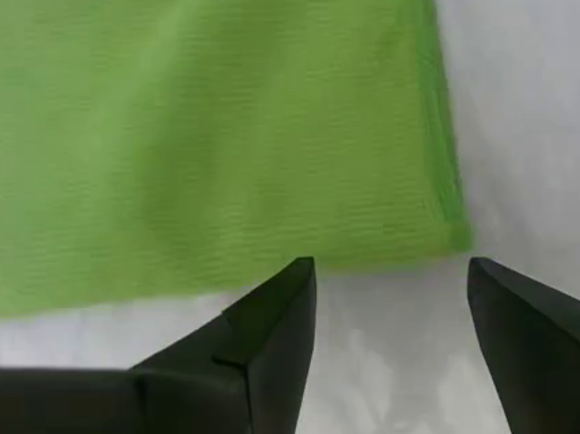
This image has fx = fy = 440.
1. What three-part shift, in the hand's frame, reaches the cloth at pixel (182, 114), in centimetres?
Left by 6 centimetres; up by 4 centimetres; forward by 3 centimetres.
